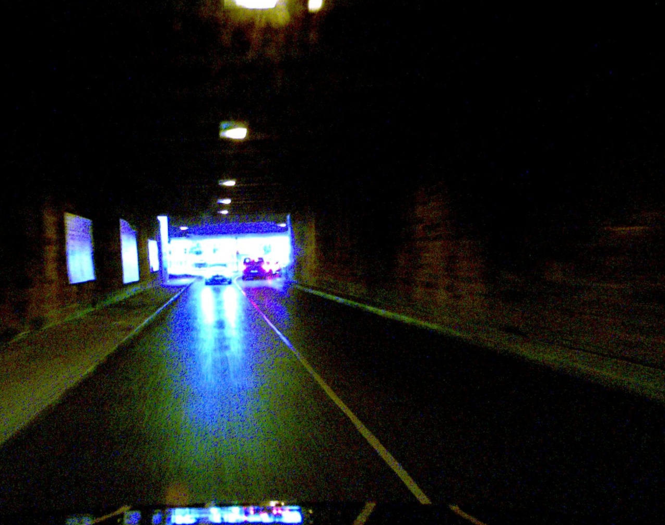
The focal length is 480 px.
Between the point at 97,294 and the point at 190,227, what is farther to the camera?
the point at 190,227

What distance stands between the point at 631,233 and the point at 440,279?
4873mm

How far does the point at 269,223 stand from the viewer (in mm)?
40447

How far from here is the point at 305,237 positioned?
2756 cm

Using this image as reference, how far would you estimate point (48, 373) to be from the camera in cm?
597

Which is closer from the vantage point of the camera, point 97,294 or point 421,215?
point 421,215

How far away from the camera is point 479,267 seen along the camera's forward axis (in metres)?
9.88

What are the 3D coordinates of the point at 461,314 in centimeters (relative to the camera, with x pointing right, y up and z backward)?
(245, -106, -1054)

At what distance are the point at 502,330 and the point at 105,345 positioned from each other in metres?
6.99

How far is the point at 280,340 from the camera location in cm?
959

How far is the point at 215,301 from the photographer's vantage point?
1864 cm

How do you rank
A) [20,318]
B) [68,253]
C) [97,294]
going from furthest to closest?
[97,294] → [68,253] → [20,318]

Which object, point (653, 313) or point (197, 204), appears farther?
point (197, 204)

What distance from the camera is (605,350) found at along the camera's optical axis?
705cm

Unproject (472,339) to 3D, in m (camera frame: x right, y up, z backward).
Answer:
(2.28, -1.32, -9.07)

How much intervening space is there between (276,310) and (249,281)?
18.6 metres

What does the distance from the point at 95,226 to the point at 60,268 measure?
372 centimetres

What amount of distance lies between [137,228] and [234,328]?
1208 centimetres

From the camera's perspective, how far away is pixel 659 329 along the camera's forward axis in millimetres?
6328

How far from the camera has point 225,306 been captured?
16424 millimetres

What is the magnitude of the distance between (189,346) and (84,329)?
9.90 feet

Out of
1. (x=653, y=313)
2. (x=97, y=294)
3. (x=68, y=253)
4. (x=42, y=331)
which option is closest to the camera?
(x=653, y=313)

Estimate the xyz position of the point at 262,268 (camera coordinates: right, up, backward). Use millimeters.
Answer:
(-5292, -470, -35561)
